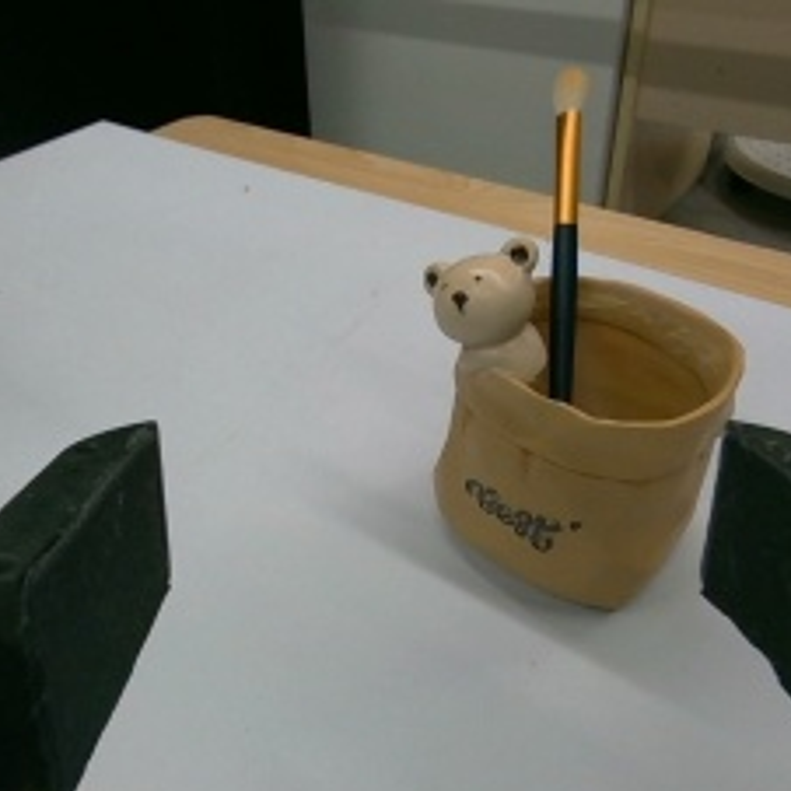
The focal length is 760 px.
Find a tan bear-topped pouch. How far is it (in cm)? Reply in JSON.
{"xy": [565, 481], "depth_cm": 20.5}
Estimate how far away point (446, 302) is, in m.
0.20
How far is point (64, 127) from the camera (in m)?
1.23
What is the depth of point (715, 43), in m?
1.26
